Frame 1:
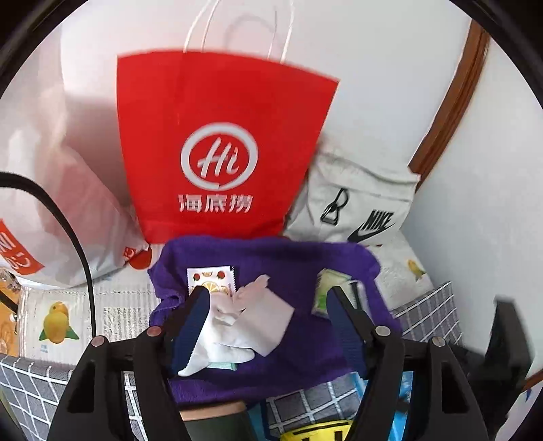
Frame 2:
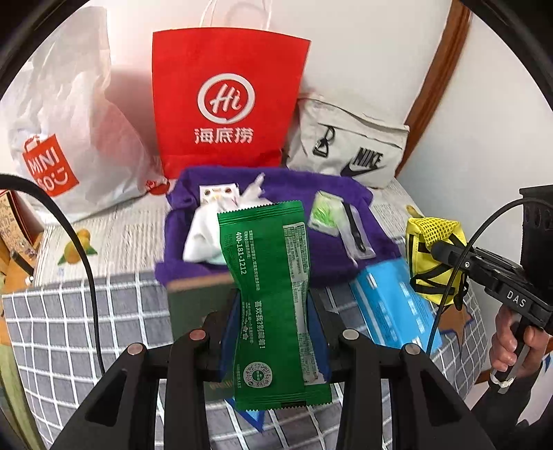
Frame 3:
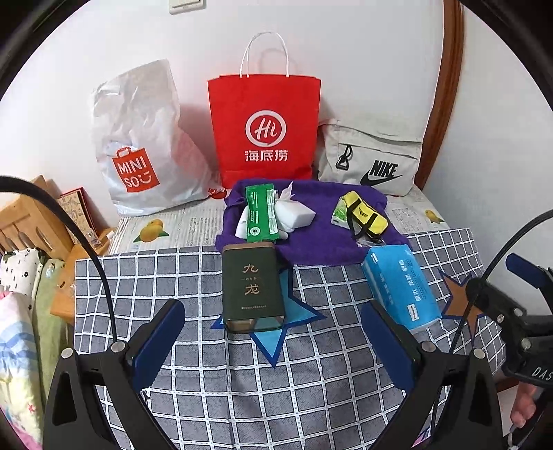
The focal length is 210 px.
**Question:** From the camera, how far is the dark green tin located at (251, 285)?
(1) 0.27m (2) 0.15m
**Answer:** 1

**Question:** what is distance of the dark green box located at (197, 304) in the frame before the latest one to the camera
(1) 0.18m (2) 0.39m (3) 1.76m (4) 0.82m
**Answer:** 1

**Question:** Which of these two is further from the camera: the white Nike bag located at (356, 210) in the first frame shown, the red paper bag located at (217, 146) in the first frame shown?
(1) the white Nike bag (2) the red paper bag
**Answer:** 1

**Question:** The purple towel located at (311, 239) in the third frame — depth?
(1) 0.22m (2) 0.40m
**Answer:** 2

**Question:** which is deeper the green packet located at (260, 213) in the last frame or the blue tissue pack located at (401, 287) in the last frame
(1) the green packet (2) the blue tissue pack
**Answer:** 1

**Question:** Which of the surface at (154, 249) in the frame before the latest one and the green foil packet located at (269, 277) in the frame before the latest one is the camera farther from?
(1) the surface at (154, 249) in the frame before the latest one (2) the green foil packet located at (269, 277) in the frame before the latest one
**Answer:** 1

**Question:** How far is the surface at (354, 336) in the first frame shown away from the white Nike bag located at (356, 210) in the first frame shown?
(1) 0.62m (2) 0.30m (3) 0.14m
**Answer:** 2

